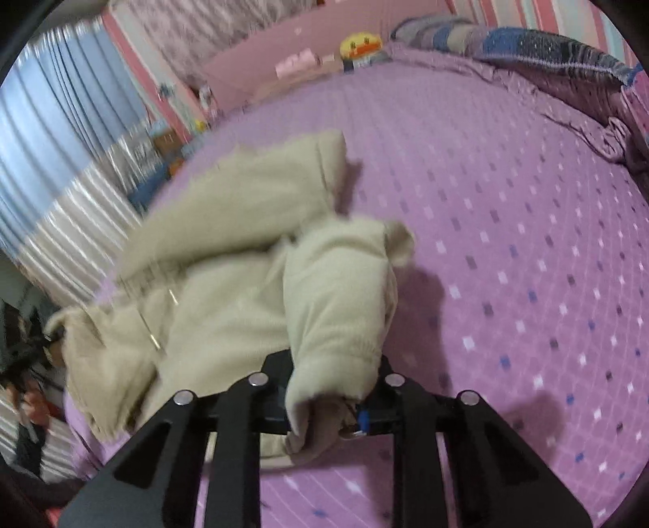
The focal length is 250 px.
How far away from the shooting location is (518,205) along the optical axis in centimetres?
20.5

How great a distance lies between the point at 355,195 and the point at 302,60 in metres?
1.56

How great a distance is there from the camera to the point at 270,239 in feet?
0.88

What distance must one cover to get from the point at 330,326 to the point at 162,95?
2.59 metres

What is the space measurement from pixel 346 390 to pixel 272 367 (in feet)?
0.10

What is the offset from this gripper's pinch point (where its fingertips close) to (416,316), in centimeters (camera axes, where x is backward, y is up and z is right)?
(-6.0, -0.3, 7.2)

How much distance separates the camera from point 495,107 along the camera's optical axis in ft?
1.15

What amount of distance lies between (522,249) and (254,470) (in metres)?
0.25

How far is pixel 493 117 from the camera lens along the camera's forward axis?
32.5 centimetres

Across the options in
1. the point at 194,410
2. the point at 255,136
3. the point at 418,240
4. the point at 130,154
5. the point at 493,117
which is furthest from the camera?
the point at 130,154

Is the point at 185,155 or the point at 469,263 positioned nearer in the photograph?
the point at 469,263

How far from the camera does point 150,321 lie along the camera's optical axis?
0.857ft

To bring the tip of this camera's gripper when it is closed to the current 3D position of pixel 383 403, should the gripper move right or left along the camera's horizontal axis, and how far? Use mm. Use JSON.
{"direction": "right", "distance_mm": 18}

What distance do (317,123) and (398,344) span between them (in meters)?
0.60

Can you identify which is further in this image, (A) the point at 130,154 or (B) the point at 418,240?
(A) the point at 130,154

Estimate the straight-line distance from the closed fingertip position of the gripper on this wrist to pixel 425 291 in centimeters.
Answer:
11.1

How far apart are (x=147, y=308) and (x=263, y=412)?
306 millimetres

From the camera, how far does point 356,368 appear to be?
0.08 meters

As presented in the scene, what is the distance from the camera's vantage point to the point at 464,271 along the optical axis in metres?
0.19

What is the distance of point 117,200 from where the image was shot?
4.122ft

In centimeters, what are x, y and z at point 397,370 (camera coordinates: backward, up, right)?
(-16.9, -7.7, 5.4)

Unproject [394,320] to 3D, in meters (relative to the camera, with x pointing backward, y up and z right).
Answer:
(-0.195, -0.043, 0.056)

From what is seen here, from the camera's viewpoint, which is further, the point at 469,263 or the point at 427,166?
the point at 427,166

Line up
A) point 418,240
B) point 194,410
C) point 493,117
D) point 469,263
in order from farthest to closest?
point 493,117 > point 418,240 > point 469,263 > point 194,410

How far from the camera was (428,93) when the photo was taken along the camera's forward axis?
19.24 inches

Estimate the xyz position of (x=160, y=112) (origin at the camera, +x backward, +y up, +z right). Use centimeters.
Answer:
(-164.7, 146.7, -157.5)

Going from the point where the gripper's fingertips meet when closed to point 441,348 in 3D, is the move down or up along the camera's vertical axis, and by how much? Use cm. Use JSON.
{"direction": "down", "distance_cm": 2.4}
